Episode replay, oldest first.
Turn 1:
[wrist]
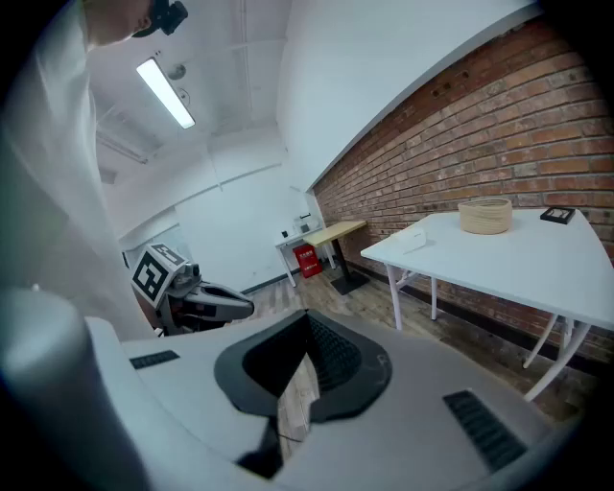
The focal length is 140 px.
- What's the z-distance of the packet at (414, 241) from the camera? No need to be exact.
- 0.43 metres, roughly.
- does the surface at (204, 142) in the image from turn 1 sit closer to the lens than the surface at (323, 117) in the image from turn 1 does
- Nope.
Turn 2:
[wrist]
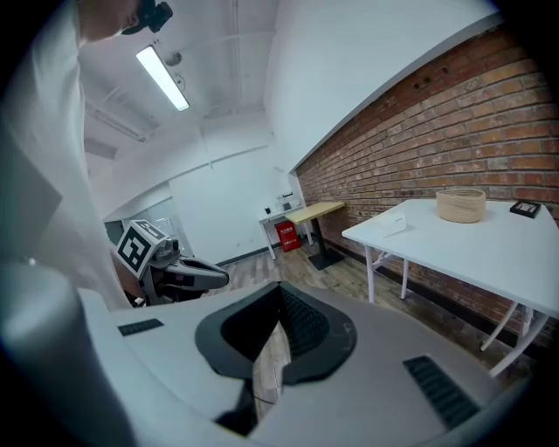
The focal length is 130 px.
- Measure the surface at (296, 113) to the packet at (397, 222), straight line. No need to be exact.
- Roughly 1.66 metres in a straight line.
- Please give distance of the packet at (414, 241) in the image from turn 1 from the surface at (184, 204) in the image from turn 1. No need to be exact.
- About 3.36 metres, straight-line.
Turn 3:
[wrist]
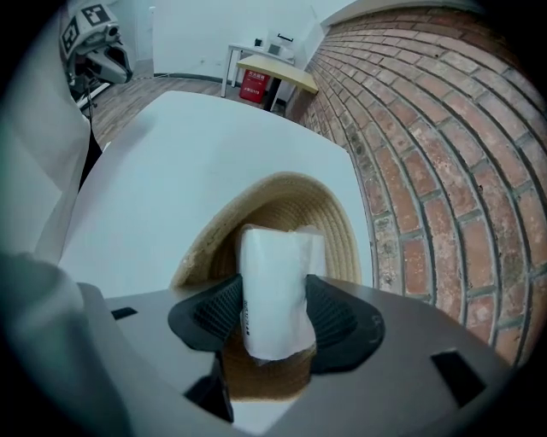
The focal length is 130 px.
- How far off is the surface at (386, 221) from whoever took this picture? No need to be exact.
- I'd say 0.24 metres.
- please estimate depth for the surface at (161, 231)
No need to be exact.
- I'd say 0.14 metres.
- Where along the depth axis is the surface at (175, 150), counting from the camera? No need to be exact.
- Its depth is about 0.18 metres.
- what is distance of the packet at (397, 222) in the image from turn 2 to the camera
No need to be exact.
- Its depth is about 0.45 metres.
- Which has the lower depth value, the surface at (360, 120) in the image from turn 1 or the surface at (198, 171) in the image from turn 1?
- Looks like the surface at (360, 120) in the image from turn 1.
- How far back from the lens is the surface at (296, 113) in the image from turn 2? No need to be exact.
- I'd say 1.37 metres.
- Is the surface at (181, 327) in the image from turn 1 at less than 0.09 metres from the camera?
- Nope.
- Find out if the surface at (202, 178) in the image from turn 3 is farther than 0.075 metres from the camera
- Yep.
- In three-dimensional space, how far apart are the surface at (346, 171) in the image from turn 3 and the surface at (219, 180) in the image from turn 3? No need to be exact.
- roughly 0.33 metres
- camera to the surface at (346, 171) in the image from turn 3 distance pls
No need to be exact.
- Estimated at 0.33 metres.
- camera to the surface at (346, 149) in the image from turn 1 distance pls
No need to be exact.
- It's 1.16 metres away.
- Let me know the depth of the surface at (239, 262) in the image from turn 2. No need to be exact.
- Maybe 2.64 metres.
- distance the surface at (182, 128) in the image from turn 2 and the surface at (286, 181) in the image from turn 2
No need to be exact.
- It comes to 2.65 metres.
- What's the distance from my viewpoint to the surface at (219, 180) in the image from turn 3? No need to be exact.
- The depth is 0.19 metres.
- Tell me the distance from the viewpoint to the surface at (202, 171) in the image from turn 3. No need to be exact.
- The camera is 0.19 metres from the surface at (202, 171) in the image from turn 3.
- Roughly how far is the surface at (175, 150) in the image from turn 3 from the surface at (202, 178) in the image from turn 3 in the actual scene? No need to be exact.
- Close to 0.08 metres.
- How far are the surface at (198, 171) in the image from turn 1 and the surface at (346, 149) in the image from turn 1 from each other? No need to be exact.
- Just about 2.72 metres.
